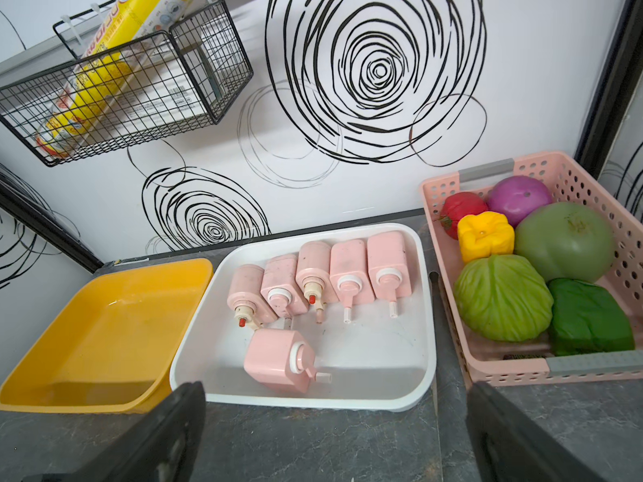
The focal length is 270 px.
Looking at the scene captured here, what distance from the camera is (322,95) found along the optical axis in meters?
0.452

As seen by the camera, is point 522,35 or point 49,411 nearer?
point 522,35

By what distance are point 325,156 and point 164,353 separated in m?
0.447

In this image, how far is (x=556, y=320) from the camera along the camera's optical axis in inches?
10.88

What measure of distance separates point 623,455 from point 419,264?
244mm

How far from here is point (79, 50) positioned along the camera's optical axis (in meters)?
0.426

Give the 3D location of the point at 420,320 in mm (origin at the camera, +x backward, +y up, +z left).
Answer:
(-376, -104, -140)

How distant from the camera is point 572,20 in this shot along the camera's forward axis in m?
0.337

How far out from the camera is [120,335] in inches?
22.65

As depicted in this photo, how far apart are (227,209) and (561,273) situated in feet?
2.024

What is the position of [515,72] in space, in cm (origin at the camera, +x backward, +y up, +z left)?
(-38.4, 23.1, -28.6)

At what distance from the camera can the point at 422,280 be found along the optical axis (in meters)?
0.338

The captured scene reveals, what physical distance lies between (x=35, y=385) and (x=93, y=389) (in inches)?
4.32

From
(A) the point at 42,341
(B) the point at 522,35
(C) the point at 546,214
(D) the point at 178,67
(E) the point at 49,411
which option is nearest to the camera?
(D) the point at 178,67

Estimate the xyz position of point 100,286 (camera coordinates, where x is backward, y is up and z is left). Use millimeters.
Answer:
(-622, -93, 484)

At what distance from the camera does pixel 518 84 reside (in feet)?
1.285

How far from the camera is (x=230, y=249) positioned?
2.144 ft

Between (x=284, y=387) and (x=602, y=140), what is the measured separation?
0.573 m

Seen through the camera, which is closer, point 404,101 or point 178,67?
point 178,67

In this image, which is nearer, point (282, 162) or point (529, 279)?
point (529, 279)

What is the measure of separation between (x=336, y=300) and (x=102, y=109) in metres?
0.375

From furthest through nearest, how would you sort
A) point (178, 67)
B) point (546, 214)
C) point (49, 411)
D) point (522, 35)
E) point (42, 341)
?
point (42, 341), point (49, 411), point (522, 35), point (546, 214), point (178, 67)

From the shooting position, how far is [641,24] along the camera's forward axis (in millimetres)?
302
